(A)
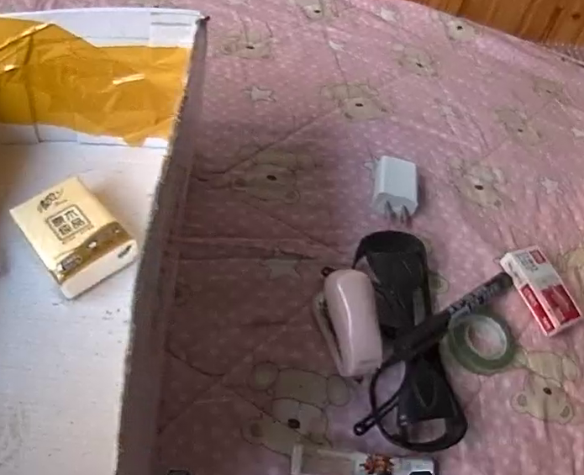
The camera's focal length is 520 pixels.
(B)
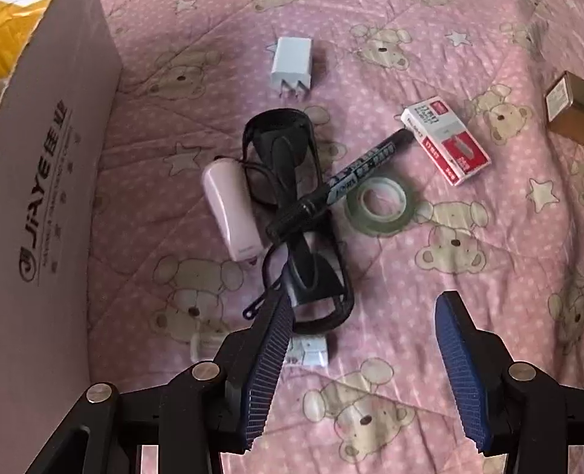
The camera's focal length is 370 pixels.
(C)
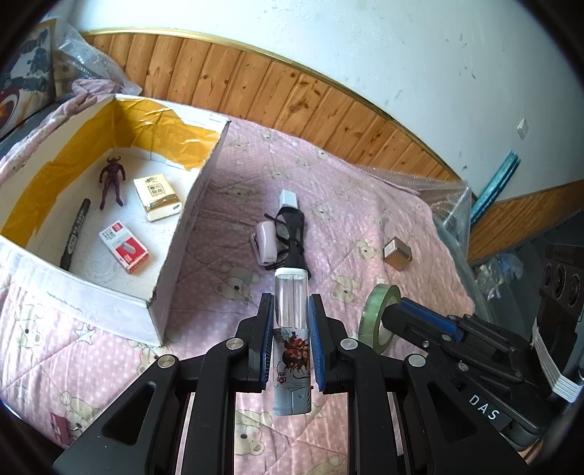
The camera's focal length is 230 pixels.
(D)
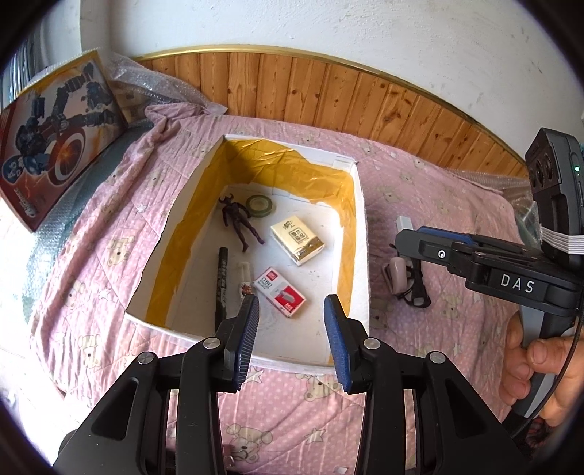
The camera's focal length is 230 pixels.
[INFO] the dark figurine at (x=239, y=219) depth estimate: 36.9 cm
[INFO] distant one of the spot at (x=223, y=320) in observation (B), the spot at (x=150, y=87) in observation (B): The spot at (x=150, y=87) in observation (B)
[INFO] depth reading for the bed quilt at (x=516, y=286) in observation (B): 22.8 cm
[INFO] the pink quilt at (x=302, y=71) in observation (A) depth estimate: 48.4 cm
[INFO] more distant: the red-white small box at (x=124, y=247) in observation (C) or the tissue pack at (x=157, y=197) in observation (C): The tissue pack
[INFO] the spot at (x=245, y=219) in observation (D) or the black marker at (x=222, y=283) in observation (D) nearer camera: The black marker at (x=222, y=283) in observation (D)
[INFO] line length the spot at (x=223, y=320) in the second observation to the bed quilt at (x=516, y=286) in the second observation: 19.9 cm
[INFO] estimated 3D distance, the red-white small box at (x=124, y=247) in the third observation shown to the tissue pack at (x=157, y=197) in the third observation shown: 8.7 cm
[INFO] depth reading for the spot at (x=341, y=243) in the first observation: 36.0 cm
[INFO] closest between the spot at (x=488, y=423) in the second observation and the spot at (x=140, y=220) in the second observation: The spot at (x=488, y=423) in the second observation
